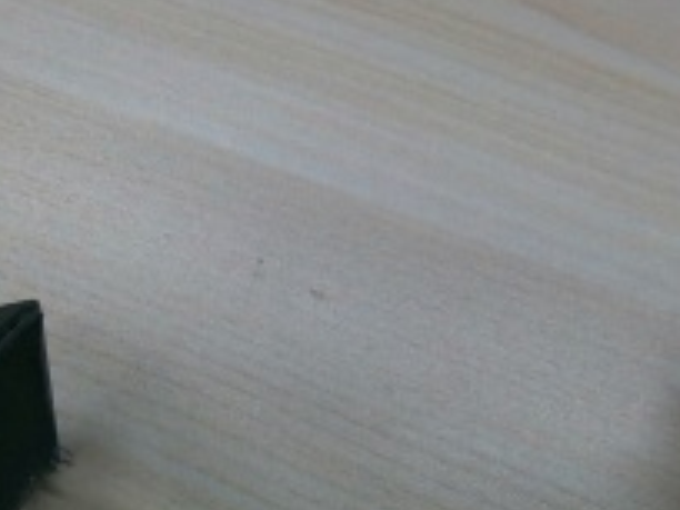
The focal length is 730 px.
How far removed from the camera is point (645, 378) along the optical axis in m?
0.107

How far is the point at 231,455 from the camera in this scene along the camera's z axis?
10.0 centimetres

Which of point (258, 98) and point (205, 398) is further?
point (258, 98)

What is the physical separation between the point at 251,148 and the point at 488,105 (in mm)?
43

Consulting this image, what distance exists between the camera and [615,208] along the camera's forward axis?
122 millimetres

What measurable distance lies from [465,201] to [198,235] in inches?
1.76

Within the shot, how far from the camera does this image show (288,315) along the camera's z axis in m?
0.111

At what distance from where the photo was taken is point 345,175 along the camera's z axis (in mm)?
124

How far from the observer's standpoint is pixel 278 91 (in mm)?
133

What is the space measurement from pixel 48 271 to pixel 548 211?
82 millimetres

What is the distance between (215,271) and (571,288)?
0.056 m

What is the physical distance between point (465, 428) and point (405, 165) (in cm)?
4.7

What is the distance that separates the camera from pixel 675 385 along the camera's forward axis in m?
0.107

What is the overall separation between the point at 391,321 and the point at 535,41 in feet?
0.215

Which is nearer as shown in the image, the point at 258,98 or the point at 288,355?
the point at 288,355

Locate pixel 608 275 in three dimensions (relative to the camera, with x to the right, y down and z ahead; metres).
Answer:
(0.043, 0.003, 0.116)

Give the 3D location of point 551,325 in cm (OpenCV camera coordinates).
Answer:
(3.2, 1.1, 11.1)

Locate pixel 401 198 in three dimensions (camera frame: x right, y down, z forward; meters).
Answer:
(0.010, -0.009, 0.122)

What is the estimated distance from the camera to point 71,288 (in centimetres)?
11.3

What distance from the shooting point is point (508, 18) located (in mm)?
143

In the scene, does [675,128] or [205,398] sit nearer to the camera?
[205,398]
